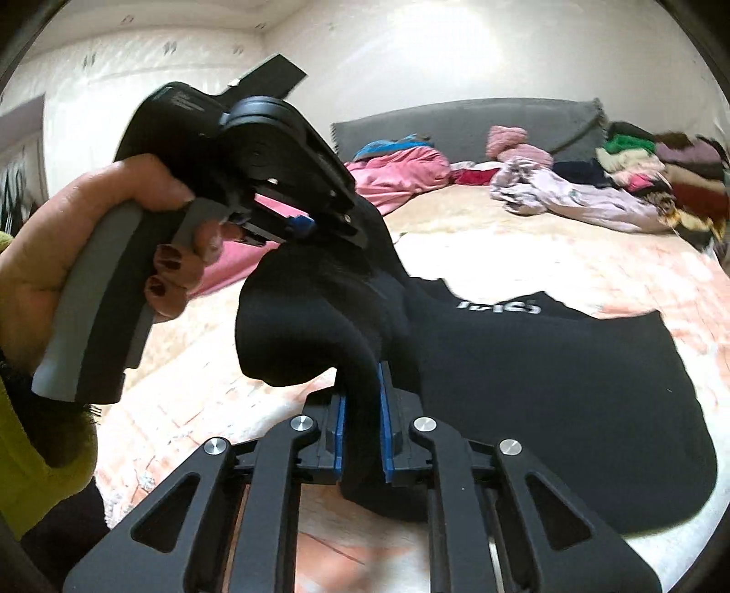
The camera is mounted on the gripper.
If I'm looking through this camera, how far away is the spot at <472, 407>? I'd estimate 7.0 inches.
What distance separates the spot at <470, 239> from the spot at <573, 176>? My estimate is 53.6 inches.
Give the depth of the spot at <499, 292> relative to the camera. The depth is 13.5 inches.
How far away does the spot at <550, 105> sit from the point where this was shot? That's 48.7 inches.
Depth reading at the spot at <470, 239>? Its depth is about 21.7 inches.
